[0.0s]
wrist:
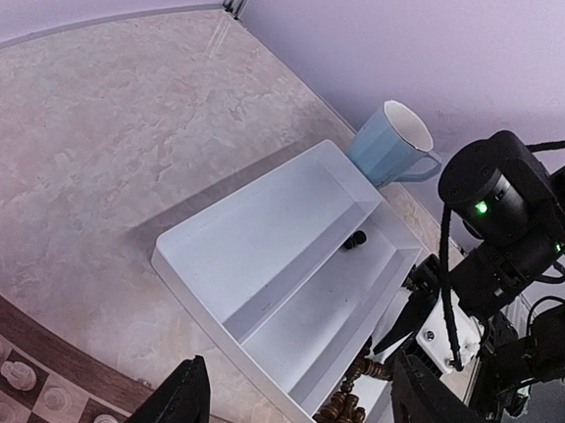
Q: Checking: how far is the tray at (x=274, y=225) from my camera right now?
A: 359mm
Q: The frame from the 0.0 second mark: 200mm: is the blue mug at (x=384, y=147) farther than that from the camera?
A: yes
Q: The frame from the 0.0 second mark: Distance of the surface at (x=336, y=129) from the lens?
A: 514mm
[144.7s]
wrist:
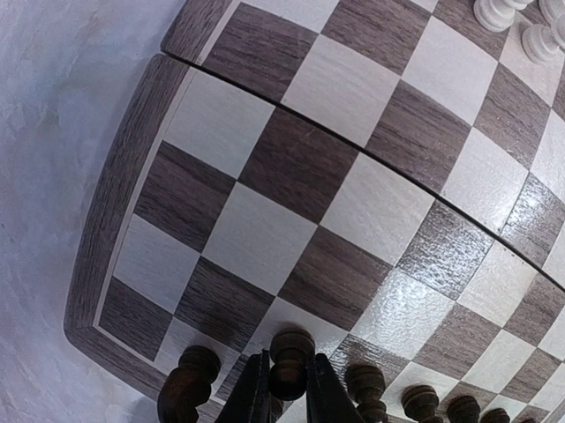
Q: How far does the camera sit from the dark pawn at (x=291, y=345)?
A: 103mm
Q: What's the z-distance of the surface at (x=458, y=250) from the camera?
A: 99mm
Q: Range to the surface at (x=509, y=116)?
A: 90mm
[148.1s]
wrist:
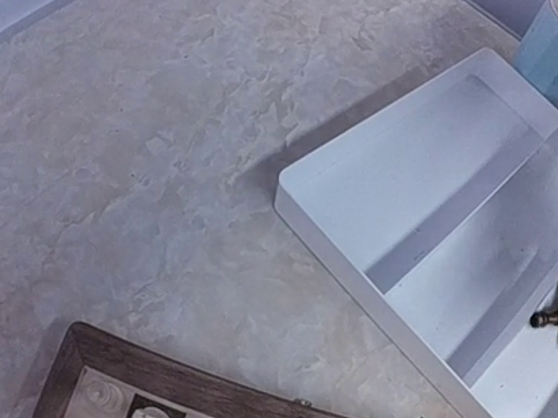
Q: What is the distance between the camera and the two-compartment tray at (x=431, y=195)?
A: 358mm
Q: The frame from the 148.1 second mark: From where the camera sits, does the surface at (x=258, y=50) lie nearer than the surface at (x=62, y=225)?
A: no
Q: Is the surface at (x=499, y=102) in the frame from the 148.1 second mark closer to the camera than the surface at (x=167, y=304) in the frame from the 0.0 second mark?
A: no
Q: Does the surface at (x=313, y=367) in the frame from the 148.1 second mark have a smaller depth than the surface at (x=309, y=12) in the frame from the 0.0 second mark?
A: yes
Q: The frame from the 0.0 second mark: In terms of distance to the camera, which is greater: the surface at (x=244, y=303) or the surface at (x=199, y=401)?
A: the surface at (x=244, y=303)
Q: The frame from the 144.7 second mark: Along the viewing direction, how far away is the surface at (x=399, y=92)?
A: 93mm
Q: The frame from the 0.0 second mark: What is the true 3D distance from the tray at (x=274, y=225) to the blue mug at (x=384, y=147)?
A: 158mm
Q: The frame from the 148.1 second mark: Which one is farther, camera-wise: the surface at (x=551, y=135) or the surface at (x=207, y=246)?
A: the surface at (x=551, y=135)
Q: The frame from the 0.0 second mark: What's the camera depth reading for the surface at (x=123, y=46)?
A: 391mm
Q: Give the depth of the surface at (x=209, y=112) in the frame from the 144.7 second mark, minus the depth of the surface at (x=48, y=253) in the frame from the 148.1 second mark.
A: -201mm
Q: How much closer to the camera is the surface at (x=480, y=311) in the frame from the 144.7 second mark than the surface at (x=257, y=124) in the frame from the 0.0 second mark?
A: 331mm
